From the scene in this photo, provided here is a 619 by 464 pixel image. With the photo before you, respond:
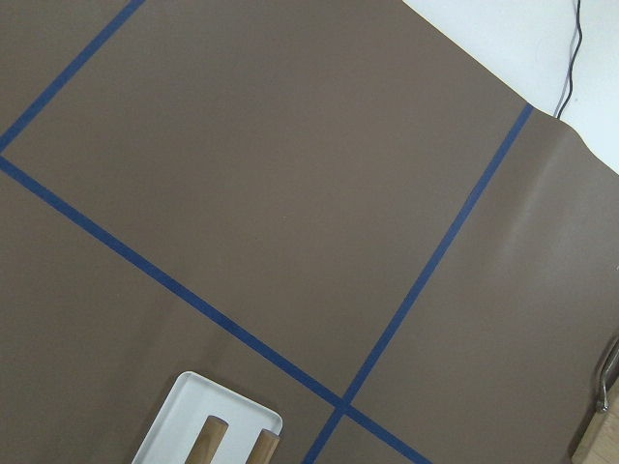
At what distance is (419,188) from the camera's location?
480mm

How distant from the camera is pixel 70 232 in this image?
40.7 centimetres

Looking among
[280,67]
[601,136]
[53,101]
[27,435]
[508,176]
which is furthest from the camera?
[601,136]

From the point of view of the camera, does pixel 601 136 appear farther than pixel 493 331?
Yes

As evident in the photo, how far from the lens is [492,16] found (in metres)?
0.649

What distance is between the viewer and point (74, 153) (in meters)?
0.418

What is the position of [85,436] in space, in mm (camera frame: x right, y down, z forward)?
(-194, 174, 387)

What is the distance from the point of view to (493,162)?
502mm

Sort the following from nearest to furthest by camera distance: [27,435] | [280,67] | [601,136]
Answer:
1. [27,435]
2. [280,67]
3. [601,136]

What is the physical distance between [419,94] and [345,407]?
13.33 inches

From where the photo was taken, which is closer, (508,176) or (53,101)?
(53,101)

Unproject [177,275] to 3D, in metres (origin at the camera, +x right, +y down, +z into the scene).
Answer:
(-0.124, 0.039, 0.420)

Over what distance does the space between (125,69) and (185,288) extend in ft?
0.728

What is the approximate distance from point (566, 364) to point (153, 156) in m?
0.481

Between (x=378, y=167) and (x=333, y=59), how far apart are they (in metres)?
0.127

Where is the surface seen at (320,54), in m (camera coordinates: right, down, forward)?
(0.011, -0.192, 0.480)

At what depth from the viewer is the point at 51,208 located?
0.407 meters

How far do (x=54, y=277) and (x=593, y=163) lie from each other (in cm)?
58.7

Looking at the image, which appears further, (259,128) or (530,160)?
(530,160)

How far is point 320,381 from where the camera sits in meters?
0.432

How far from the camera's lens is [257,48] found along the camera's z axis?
467mm

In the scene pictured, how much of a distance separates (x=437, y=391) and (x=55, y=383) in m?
0.356

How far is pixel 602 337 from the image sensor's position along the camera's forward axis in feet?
1.632
